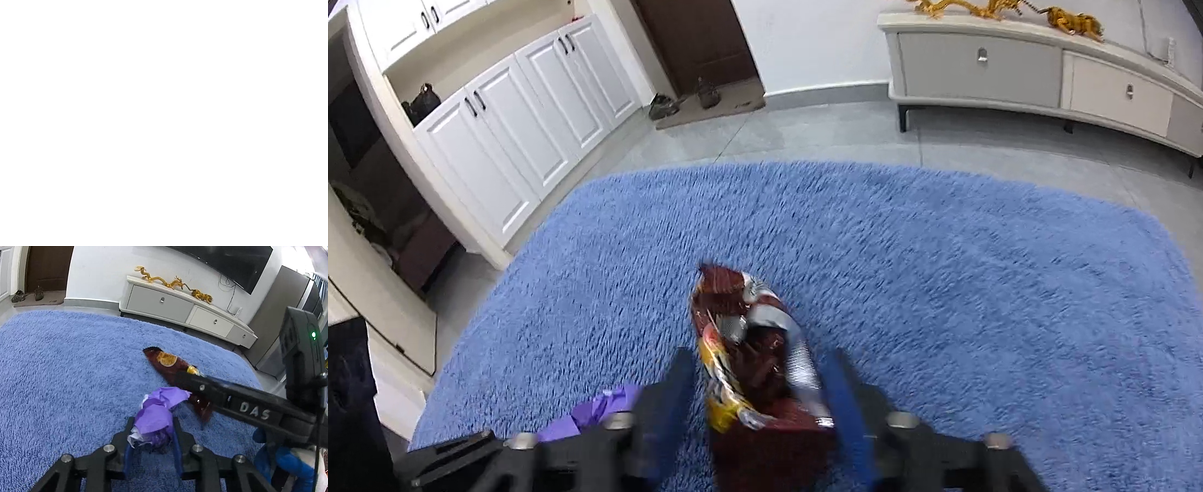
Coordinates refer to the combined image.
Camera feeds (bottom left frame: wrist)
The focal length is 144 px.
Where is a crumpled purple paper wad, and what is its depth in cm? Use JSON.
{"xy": [156, 415], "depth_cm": 10.3}
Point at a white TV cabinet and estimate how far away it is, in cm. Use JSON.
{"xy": [191, 308], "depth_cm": 120.6}
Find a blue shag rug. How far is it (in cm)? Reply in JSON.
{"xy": [50, 378], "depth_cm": 12.7}
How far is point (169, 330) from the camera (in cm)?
27.7
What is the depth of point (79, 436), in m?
0.104
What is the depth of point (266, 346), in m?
1.497
